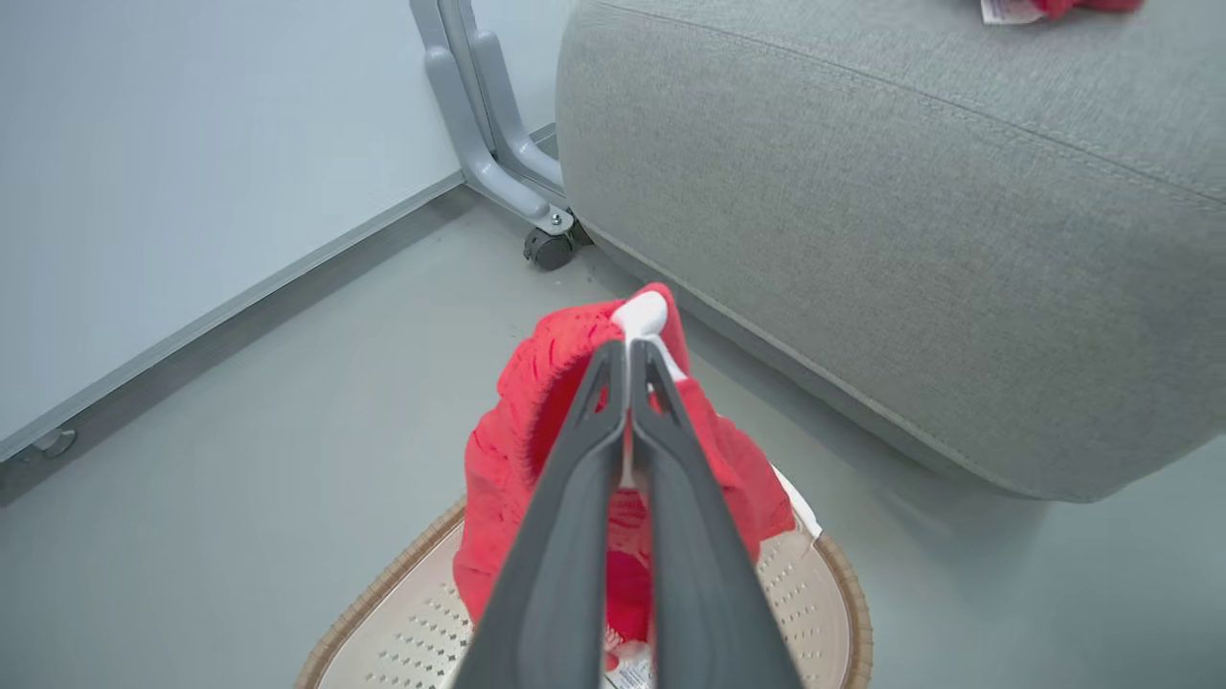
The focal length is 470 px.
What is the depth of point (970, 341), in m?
0.276
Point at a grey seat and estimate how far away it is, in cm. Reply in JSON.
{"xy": [913, 185], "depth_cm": 26.0}
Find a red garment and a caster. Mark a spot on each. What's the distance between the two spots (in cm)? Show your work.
Red garment: at (512, 438), depth ≈ 12.2 cm
Caster: at (547, 247), depth ≈ 61.4 cm
Gap in the image plane ≈ 15.0 cm
Depth gap = 61.4 − 12.2 = 49.2 cm
Total distance = √(gap in the image plane² + depth gap²) = √(15.0² + 49.2²) = 51.4 cm
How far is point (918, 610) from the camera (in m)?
0.377
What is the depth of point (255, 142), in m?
0.473
